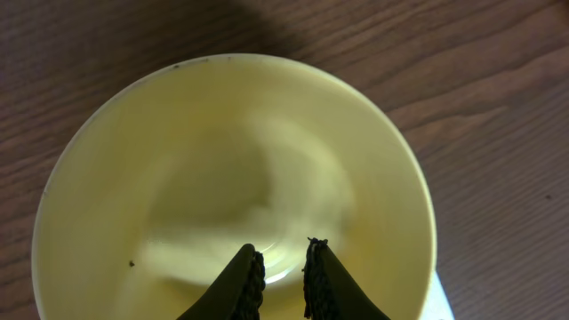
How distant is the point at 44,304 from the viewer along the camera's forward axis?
7.8 centimetres

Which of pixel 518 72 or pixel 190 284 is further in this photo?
pixel 518 72

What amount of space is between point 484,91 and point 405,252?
144mm

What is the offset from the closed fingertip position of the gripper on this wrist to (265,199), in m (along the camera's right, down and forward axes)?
(-0.009, -0.015, 0.047)

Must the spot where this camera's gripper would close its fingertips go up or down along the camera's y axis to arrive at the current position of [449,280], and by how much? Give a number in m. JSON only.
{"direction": "down", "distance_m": 0.044}

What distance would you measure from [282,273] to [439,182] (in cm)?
11.7

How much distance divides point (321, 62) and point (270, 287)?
130 millimetres

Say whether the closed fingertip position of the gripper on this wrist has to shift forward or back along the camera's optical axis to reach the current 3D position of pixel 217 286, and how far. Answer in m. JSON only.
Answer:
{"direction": "back", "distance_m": 0.029}

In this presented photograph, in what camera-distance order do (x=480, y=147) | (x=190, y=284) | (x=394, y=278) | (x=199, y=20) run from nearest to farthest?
(x=394, y=278) < (x=190, y=284) < (x=199, y=20) < (x=480, y=147)

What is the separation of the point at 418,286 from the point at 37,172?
0.195 metres

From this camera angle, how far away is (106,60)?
0.530 ft

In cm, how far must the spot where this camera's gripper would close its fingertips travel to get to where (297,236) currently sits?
4.9

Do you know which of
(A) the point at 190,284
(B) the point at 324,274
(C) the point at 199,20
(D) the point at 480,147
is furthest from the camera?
(D) the point at 480,147

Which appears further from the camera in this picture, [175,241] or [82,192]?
[175,241]

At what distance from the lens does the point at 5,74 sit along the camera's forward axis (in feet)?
0.511

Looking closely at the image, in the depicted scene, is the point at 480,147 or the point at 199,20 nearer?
the point at 199,20

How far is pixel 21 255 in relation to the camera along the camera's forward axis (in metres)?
0.157

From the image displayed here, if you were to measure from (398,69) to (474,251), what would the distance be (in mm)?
128

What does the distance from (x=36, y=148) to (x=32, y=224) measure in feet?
0.137

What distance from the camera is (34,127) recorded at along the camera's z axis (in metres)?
0.157

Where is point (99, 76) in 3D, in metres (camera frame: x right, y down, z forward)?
(-0.106, -0.047, 0.161)

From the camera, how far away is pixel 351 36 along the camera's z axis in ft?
0.584

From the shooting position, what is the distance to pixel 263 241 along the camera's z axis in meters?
0.143

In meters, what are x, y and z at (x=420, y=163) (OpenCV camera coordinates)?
(0.086, 0.002, 0.183)

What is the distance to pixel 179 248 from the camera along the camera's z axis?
0.134 metres

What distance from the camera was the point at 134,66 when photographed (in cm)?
16.3

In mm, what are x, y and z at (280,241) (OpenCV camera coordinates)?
(-3, 40, 143)
